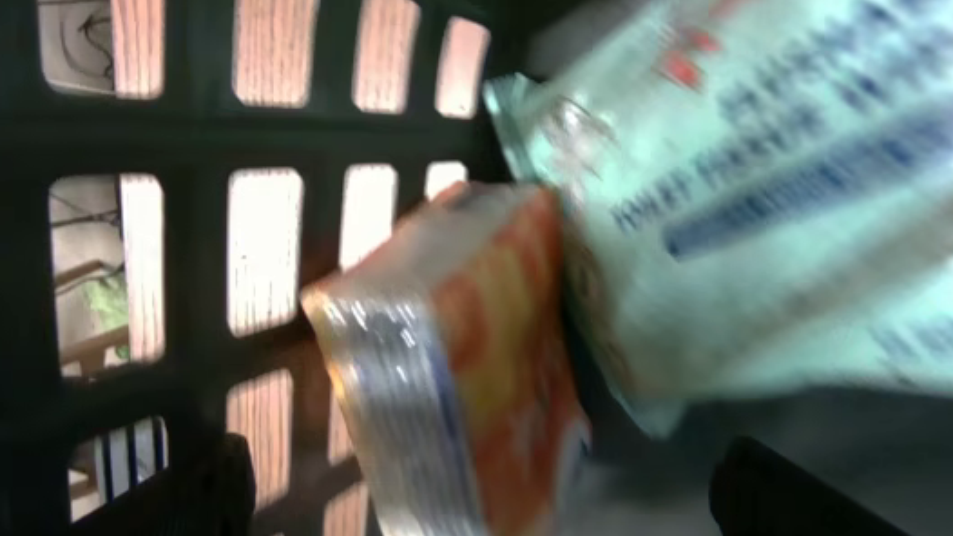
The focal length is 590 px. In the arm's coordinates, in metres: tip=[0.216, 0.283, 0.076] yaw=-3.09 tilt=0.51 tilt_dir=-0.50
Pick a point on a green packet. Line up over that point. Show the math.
Green packet: at (792, 143)
Spot straight below the gripper: (474, 469)
Offset right in the picture ≈ 0.041 m
Offset up in the picture ≈ 0.052 m
Picture right, in the arm's axes = (cos(yaw), sin(yaw)) = (cos(-3.09), sin(-3.09)) = (-0.999, -0.052)
Picture up, in the arm's axes = (-sin(yaw), cos(yaw)) = (0.052, -0.999)
Move = offset right * picture right + offset up * picture up = 0.041 * (-0.999, -0.052) + 0.052 * (0.052, -0.999) = (-0.038, -0.054) m
New position = tip + move = (0.216, 0.283) + (-0.038, -0.054) = (0.178, 0.229) m
Distance to move = sqrt((-0.038)^2 + (-0.054)^2) = 0.066 m
Lined up to begin with (within 0.02 m)? 0.066 >= 0.02, so no
